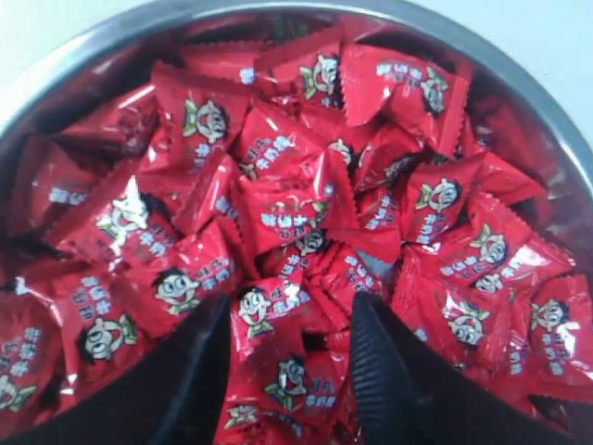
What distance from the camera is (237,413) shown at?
0.146m

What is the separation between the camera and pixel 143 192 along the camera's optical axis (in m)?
0.147

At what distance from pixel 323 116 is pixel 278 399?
0.092 m

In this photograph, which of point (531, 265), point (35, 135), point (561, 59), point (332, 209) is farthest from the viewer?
point (561, 59)

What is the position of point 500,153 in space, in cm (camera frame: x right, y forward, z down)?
(7.7, 17.3, -1.9)

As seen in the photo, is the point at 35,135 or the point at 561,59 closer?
the point at 35,135

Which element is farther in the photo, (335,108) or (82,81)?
(335,108)

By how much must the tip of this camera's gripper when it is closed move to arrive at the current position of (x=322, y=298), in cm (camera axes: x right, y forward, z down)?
(1.0, 3.6, 0.1)

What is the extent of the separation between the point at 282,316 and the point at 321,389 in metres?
0.026

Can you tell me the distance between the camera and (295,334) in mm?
147

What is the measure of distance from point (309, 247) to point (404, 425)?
9.0cm

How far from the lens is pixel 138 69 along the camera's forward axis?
0.453 ft

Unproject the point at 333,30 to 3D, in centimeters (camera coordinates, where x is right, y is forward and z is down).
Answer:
(1.2, 14.6, -5.5)

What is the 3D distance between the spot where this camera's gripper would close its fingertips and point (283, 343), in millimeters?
29

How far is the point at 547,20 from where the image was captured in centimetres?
19.2

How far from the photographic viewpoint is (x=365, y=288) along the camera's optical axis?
0.164m

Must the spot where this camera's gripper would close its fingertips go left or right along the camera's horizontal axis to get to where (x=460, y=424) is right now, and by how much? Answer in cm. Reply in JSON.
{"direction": "right", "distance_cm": 2.3}

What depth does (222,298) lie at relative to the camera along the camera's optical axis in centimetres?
10.9

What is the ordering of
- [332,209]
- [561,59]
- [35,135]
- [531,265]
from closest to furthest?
[35,135] → [332,209] → [531,265] → [561,59]

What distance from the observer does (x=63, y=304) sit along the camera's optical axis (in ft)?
0.443

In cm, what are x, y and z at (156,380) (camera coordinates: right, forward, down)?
(-2.3, 7.5, 2.9)

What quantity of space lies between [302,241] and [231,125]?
4.7cm

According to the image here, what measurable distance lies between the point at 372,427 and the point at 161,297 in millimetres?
72

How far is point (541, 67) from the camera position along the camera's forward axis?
7.59 inches

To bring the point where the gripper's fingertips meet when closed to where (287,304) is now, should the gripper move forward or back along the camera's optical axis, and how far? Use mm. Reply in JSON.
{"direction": "forward", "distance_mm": 29}

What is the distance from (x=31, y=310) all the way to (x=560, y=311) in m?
0.178

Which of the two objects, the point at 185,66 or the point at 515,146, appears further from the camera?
the point at 515,146
